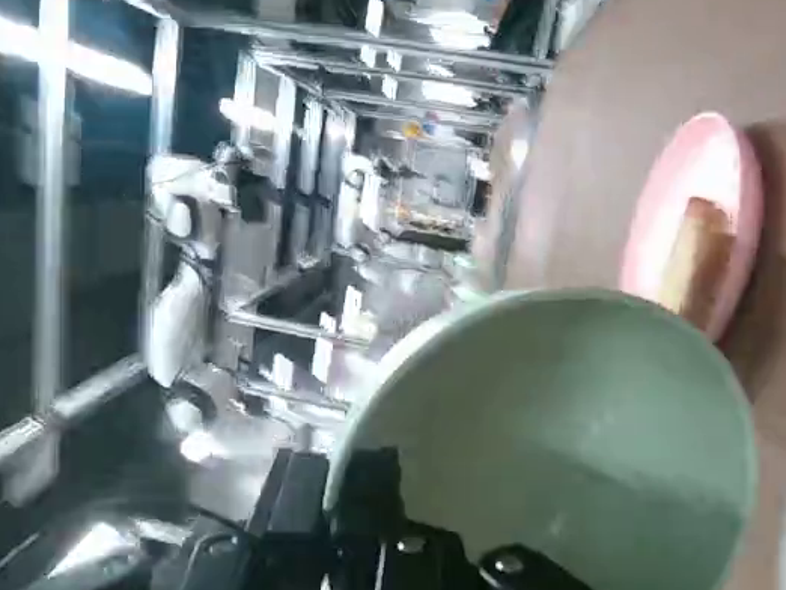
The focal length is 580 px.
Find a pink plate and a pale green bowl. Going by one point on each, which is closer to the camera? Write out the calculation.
Pink plate: pixel (708, 161), depth ≈ 43.7 cm
Pale green bowl: pixel (571, 425), depth ≈ 17.8 cm
Comparison: 17.8 < 43.7
Answer: pale green bowl
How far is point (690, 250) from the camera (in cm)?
34.3
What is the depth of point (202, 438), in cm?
127.0
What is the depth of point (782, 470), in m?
0.299
